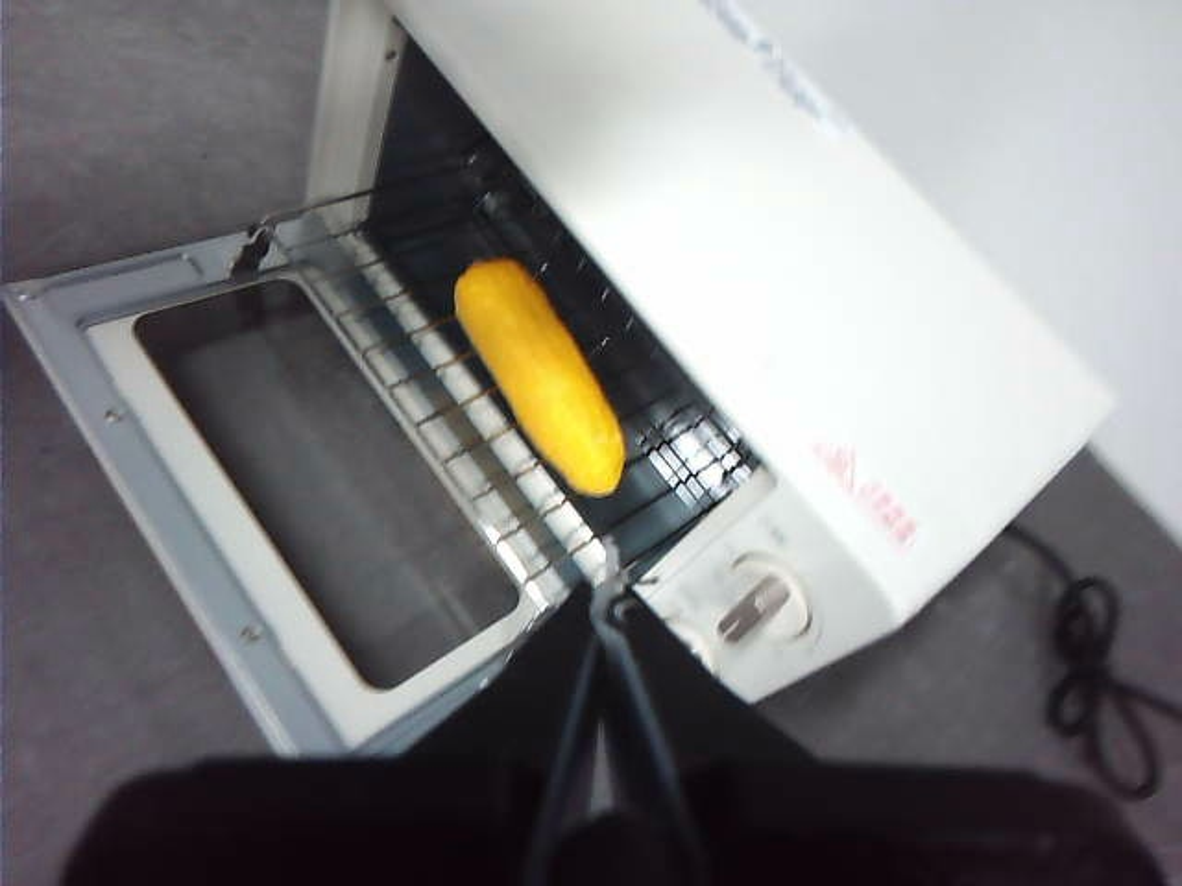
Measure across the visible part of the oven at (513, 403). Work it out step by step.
Physical size ≈ 39.7 cm
Edge pixels: (221, 656), (842, 119)
Size in the image = √((842 - 221)² + (656 - 119)²) = 821 px
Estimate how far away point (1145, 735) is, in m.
0.540
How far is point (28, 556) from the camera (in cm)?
37.7
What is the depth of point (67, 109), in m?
0.505
